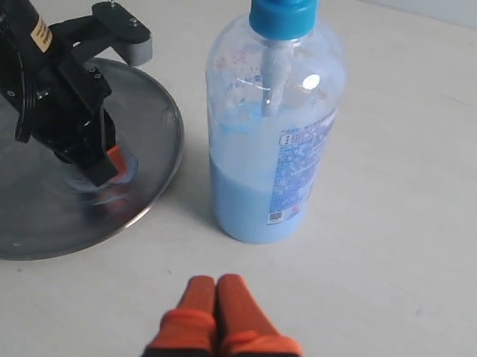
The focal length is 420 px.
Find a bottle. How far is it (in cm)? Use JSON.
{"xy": [275, 72], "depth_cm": 23.8}
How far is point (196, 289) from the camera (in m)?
0.106
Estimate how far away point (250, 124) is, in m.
0.253
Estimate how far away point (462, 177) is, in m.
0.410
